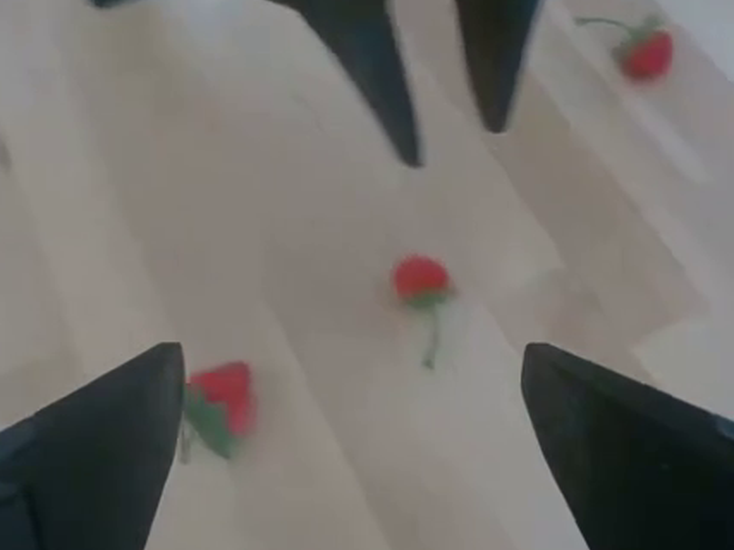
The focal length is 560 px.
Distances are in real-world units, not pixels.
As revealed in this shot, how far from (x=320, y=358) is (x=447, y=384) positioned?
0.199ft

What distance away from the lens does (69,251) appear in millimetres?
277

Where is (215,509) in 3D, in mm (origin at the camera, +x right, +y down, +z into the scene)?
(-67, 104, 239)

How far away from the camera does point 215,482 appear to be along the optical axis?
243 millimetres

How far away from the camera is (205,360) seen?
26.1cm

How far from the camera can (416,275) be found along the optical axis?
10.54 inches

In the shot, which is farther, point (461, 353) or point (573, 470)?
point (461, 353)

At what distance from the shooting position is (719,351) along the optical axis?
0.897 ft

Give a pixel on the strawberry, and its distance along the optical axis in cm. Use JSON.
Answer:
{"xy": [222, 397], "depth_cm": 22.6}

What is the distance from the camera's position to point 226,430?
0.231m

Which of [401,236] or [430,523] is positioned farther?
[401,236]

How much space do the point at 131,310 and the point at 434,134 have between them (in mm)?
185

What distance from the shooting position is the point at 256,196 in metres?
0.292

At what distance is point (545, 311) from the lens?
277 millimetres

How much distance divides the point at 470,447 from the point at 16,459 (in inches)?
8.71

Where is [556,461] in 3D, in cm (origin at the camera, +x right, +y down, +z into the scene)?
(3.3, 3.2, 9.9)

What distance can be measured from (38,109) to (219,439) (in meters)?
0.223

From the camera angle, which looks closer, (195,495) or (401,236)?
(195,495)
